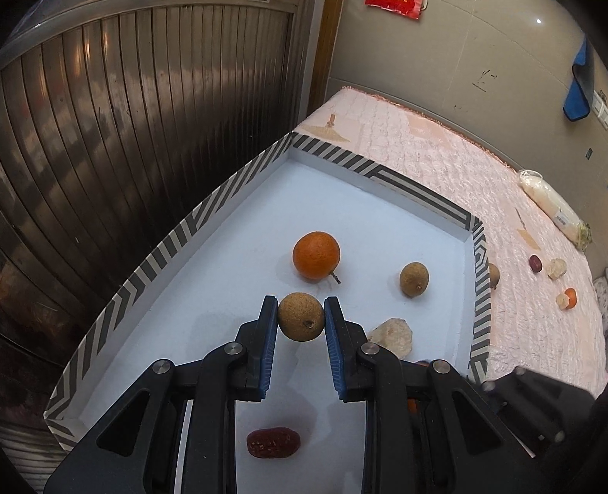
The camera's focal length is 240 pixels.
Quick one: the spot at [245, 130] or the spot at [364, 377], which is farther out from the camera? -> spot at [245, 130]
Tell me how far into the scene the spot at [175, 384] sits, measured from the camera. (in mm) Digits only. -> 63
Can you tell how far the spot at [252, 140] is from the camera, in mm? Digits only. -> 489
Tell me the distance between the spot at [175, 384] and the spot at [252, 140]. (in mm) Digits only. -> 518
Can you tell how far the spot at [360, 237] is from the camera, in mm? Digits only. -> 201
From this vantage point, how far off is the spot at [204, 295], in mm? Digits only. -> 149
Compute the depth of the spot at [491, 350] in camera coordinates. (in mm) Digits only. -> 150
